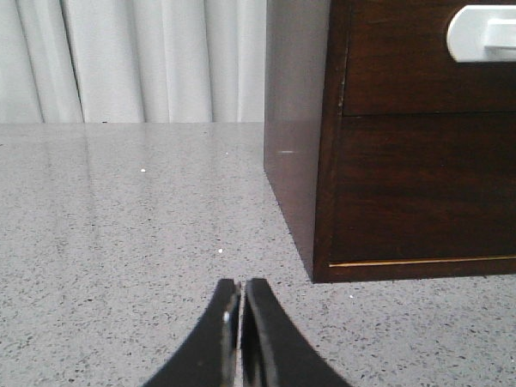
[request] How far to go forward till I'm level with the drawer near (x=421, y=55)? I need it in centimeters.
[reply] 15.4 centimeters from the fingertips.
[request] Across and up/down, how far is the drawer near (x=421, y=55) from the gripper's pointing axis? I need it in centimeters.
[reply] The gripper should go 10.5 centimeters to the right and 5.8 centimeters up.
